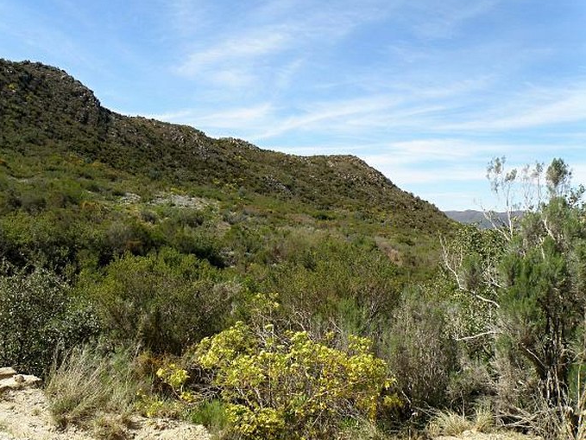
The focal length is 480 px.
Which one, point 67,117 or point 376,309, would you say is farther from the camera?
point 67,117

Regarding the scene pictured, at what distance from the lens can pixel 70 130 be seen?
36057mm

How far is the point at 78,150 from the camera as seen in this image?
108 feet

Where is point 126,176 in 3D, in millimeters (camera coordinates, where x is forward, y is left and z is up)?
(30248, 10562, 2736)

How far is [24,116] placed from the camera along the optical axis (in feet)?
113

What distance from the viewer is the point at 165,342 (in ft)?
23.9

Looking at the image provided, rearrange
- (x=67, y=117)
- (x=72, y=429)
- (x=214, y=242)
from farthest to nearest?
(x=67, y=117) > (x=214, y=242) > (x=72, y=429)

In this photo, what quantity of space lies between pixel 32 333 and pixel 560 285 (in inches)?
240

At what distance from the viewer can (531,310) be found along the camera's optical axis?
4438mm

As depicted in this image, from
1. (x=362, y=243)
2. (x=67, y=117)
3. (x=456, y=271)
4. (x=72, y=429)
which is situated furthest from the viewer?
(x=67, y=117)

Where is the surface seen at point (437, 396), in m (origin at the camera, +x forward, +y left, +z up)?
(5.55, -1.68, -2.05)

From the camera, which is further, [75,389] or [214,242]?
[214,242]

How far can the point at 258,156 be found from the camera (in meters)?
55.8

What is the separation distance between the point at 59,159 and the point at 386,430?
2835cm

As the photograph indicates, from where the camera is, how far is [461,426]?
5.01m

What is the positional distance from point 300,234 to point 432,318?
51.6 ft

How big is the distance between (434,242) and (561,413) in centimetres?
2456

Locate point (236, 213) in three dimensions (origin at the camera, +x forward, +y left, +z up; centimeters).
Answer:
(2631, 314, 38)

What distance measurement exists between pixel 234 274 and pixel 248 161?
38690mm

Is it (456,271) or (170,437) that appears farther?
(456,271)

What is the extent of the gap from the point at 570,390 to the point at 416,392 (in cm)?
164

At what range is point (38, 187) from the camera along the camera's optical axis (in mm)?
20061

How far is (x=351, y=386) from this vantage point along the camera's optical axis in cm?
481
